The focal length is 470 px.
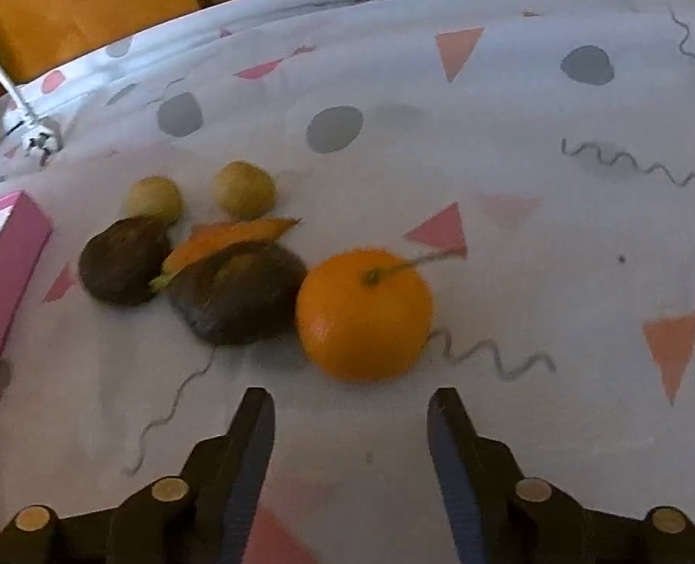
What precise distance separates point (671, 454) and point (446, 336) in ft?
0.27

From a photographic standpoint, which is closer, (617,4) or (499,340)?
(499,340)

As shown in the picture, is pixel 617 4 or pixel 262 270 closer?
pixel 262 270

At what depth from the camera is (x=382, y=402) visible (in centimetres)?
14.0

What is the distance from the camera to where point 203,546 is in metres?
0.07

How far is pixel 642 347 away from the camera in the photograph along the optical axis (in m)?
0.13

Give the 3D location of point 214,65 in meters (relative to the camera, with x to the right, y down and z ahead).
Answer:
(-0.098, -0.158, 0.309)

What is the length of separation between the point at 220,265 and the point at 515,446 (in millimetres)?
112

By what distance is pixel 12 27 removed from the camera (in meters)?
0.35

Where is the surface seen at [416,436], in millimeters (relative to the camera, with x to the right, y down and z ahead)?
(20, 45, 131)

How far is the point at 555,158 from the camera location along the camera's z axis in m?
0.18

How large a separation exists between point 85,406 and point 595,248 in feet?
0.67

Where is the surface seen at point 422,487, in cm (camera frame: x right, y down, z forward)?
(2.1, 5.7, 12.2)

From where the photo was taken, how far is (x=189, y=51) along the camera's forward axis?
0.34 metres

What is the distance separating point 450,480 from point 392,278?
0.192 ft

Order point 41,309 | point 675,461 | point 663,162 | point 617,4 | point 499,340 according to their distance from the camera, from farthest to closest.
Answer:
point 617,4 → point 41,309 → point 663,162 → point 499,340 → point 675,461

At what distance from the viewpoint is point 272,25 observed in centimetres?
31.7

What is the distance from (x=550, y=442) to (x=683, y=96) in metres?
0.20

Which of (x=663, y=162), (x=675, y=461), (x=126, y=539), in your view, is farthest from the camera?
(x=663, y=162)

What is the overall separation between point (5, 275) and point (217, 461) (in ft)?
0.64

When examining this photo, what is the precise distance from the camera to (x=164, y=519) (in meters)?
0.07

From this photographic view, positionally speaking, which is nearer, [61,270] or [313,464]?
[313,464]

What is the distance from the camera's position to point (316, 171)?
0.21 meters
